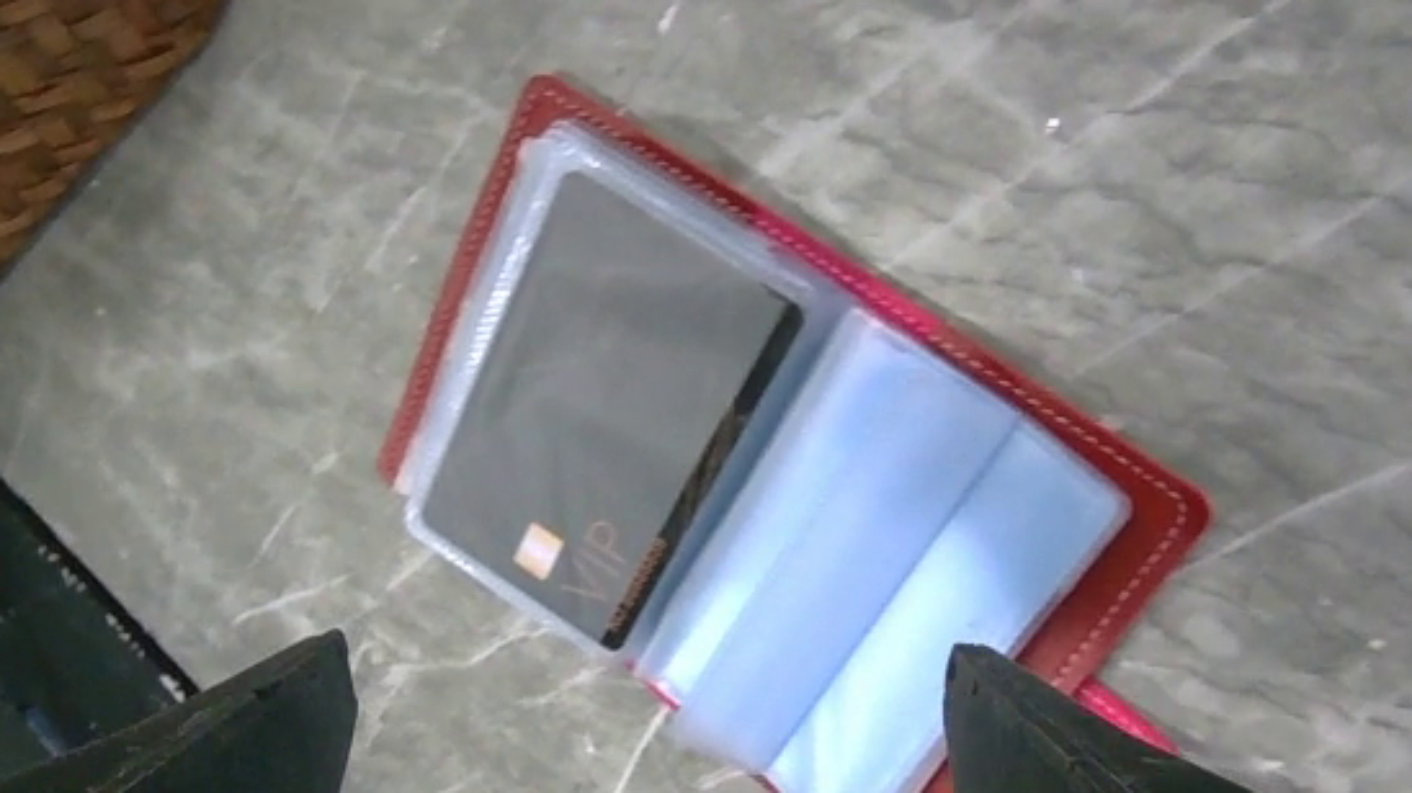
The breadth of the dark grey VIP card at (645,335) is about 0.054 metres.
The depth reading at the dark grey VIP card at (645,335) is 0.214 metres.
